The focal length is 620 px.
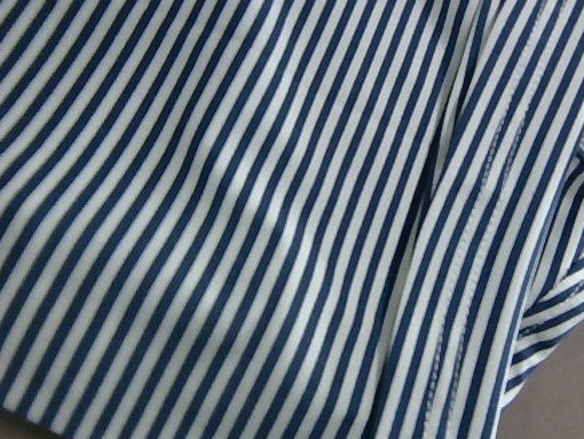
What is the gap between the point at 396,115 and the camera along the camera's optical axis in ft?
0.639

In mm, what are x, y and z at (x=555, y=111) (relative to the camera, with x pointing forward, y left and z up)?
(192, -85, 35)

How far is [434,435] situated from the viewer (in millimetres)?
169

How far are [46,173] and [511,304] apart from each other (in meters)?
0.136

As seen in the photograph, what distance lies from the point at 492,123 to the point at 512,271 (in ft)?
0.154

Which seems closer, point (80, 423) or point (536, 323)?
point (80, 423)

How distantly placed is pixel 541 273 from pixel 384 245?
0.171 ft

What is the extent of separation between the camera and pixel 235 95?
0.608 feet

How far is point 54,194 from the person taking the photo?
171mm

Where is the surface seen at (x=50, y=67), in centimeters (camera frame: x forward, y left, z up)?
(18.4, 7.0, 4.4)

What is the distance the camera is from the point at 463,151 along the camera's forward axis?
188 millimetres

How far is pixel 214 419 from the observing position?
0.553 ft

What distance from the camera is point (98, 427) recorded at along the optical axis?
0.166m

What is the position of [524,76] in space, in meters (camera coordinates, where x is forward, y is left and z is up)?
(0.195, -0.076, 0.047)

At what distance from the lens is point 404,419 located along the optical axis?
0.554ft

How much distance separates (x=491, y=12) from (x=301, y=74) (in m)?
0.069

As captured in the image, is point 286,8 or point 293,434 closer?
point 293,434

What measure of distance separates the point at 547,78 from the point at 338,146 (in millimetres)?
73

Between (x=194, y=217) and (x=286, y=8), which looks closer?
(x=194, y=217)

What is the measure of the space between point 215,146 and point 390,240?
0.193ft

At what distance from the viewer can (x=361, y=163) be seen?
18.9cm
